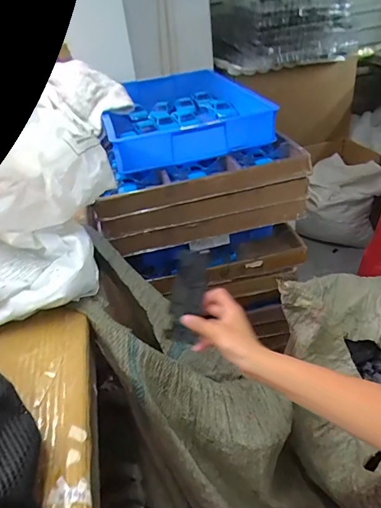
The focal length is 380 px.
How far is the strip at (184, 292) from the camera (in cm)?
52.2
